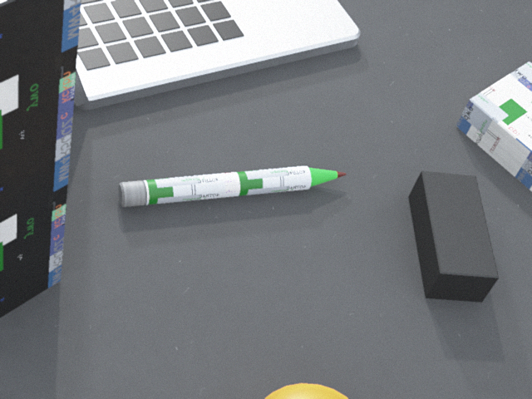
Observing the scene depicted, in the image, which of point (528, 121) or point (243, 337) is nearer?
point (243, 337)

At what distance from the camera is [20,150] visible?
0.421 m

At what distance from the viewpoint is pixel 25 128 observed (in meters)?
0.412

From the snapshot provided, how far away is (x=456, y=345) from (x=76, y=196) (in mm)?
231

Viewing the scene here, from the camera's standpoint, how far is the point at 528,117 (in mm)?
646

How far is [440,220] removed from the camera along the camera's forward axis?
0.576 m

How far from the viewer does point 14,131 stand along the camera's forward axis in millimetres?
408

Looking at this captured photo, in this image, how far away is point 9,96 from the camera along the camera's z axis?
1.279 feet

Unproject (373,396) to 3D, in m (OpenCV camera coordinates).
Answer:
(0.057, 0.104, 0.527)

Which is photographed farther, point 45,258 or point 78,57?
point 78,57

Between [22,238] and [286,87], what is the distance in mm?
244

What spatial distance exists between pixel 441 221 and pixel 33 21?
29.0 cm

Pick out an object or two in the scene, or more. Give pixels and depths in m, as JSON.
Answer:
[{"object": "marker", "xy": [221, 185], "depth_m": 0.578}]

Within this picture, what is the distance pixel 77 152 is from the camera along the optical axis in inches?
23.16

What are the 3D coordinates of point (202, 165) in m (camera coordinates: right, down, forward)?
(-0.038, -0.021, 0.602)

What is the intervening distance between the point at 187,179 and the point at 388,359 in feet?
0.501

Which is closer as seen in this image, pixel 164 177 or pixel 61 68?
pixel 61 68

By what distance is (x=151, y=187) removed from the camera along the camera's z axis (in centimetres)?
56.6
